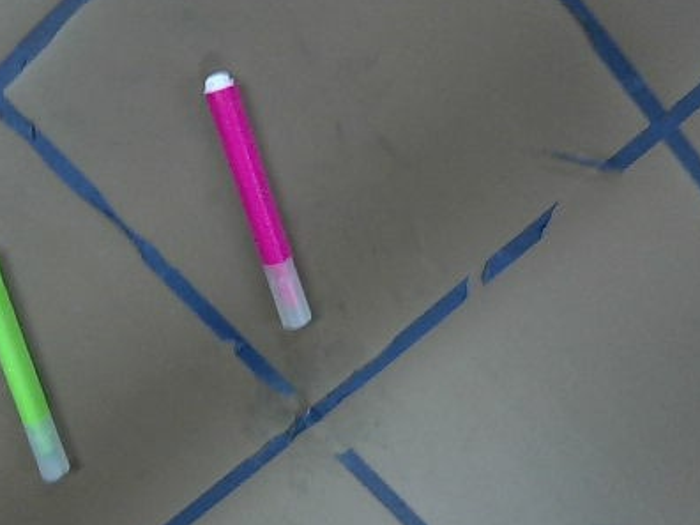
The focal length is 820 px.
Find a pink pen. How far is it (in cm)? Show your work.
Location: (223, 98)
Endpoints: (215, 73), (300, 328)
Span in the image = sqrt((300 - 215)^2 + (328 - 73)^2) = 269 px
Actual span: about 13.5 cm
Distance from the camera = focal length * actual span / span in the image = 820 * 13.5 / 269 = 41.2 cm
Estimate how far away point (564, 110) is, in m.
0.407
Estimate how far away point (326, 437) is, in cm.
44.9
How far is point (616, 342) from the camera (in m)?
0.440
